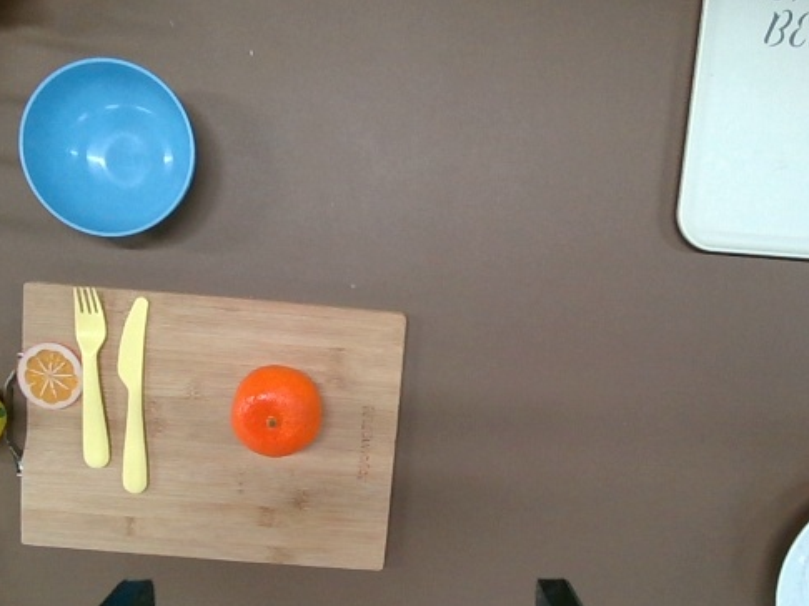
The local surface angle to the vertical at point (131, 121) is 71°.
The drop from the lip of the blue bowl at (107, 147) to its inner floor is 42 millimeters.
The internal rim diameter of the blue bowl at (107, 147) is 118 millimeters.
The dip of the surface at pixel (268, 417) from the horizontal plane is 5°.
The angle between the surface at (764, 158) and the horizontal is 1°.
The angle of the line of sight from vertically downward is 4°.
